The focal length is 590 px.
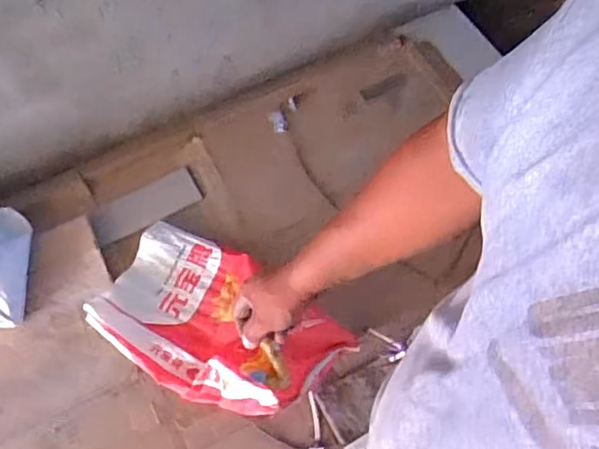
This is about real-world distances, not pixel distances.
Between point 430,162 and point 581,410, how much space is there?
0.322 metres

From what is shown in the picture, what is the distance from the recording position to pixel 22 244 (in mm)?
1728

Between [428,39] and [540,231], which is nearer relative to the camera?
[540,231]

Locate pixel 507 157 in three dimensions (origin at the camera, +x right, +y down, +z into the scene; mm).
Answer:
(118, -38, 335)

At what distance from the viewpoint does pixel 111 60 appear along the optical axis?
5.642ft

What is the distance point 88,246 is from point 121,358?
35.9 cm

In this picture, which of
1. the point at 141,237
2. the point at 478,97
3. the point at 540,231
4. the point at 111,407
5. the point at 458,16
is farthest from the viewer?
the point at 458,16

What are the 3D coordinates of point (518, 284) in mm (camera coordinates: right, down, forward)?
(115, 31, 309)

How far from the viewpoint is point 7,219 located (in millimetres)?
1776

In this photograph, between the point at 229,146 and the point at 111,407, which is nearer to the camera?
the point at 111,407

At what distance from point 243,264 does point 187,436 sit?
491 millimetres

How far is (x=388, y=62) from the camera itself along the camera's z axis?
2195 millimetres

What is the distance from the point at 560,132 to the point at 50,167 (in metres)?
1.871

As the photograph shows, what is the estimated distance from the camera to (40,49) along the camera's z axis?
5.239ft

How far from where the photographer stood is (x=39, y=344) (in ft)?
5.543

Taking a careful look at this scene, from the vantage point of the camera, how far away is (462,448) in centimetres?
35.4

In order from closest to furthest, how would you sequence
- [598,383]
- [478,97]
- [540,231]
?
[598,383] → [540,231] → [478,97]

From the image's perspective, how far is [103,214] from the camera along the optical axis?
6.069ft

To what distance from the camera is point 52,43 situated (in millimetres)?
1596

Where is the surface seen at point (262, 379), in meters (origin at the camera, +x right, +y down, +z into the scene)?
(-0.089, 0.372, 1.410)

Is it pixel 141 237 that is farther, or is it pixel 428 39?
pixel 428 39

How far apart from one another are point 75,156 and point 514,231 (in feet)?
5.984

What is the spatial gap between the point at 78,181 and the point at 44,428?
2.419 feet
